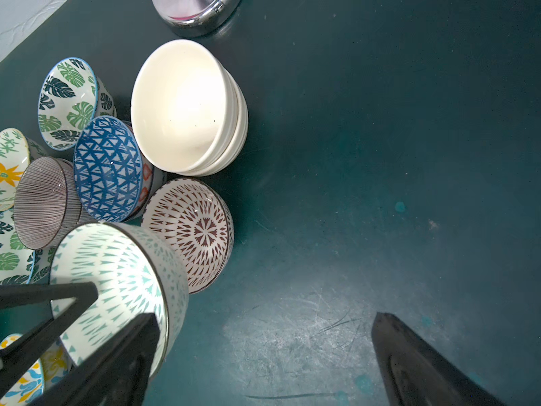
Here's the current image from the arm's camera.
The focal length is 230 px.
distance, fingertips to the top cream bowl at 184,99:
0.251 m
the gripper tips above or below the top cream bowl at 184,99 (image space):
below
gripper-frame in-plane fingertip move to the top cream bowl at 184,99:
left 0.088 m / up 0.066 m
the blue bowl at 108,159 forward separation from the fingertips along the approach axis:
0.238 m
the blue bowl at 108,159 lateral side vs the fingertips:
left
